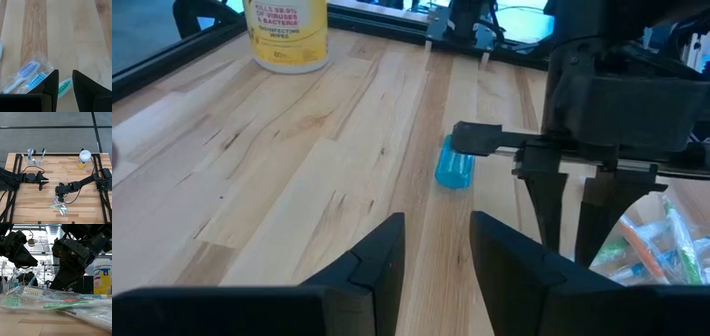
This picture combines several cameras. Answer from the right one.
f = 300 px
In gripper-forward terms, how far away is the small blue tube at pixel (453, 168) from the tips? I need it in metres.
0.187 m
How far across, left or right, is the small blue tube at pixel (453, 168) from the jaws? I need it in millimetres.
29 mm right
